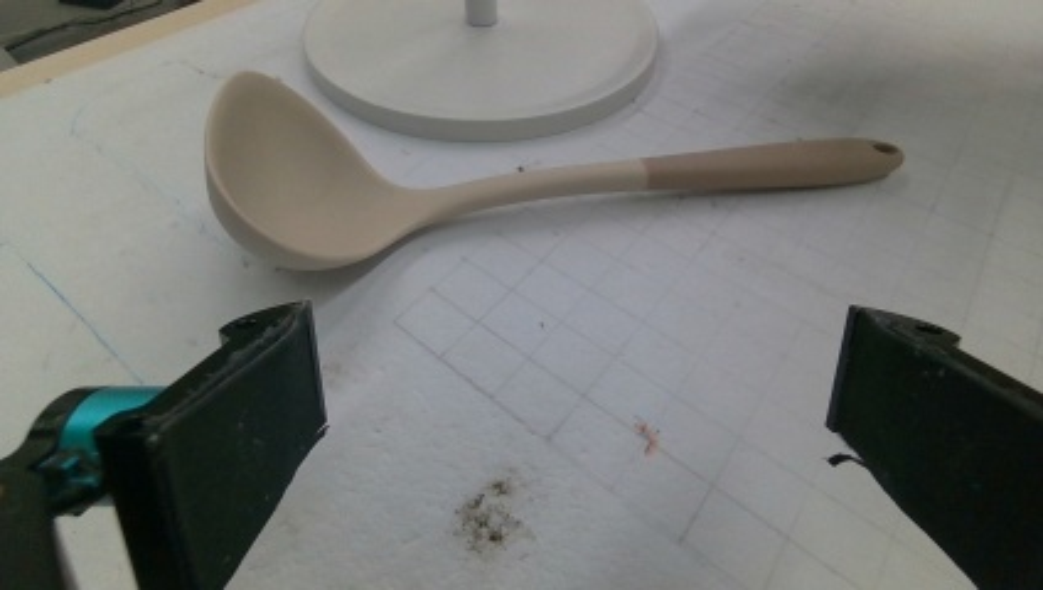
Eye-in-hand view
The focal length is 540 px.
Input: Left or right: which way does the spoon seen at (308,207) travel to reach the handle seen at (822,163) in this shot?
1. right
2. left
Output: 1
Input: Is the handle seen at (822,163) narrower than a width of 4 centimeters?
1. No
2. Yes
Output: 2
